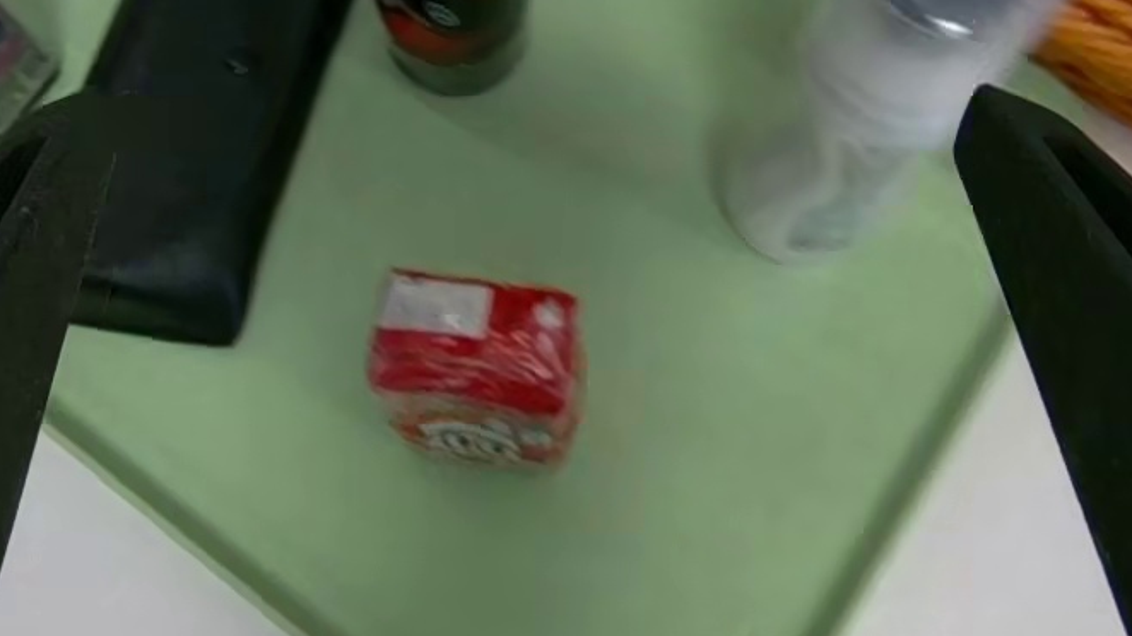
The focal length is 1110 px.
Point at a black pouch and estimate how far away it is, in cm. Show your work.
Pixel: (231, 12)
Endpoints: (102, 49), (306, 118)
Size in the image = sqrt((306 - 102)^2 + (118 - 49)^2) = 215 px
True size: about 6.7 cm
Depth = focal length * true size / size in the image = 1110 * 6.7 / 215 = 34.6 cm
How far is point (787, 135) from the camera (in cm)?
28.4
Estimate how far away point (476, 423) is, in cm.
27.4
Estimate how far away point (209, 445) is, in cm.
33.9
